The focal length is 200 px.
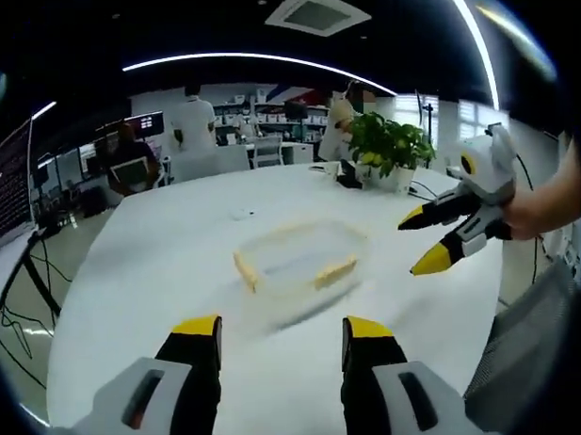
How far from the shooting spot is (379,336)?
0.254 ft

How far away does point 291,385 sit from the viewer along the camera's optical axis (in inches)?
5.79

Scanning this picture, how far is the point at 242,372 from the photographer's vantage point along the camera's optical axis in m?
0.16

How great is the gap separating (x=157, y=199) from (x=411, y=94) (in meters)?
6.65

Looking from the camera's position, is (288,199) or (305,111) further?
(305,111)

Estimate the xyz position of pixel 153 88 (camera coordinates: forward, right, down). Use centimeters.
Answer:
(357.4, -360.8, -354.7)

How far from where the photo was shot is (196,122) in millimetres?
2055

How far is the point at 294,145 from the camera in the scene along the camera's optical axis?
3.21m

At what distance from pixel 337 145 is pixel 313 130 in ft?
14.48

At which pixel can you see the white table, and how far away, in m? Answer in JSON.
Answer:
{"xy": [173, 248], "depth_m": 0.371}

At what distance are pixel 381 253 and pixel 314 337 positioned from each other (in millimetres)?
226

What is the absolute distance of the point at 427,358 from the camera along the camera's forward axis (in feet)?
0.50

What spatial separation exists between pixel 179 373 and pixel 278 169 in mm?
1086

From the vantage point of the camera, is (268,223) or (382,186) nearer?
(268,223)

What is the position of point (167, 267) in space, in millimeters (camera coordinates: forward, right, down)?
(310, -228, 91)

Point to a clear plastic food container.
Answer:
(300, 260)

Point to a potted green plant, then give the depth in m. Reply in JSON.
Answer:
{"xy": [390, 149], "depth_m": 0.653}

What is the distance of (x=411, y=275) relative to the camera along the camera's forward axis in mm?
295

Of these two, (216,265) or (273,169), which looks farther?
(273,169)

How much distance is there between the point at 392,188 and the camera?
0.73 m
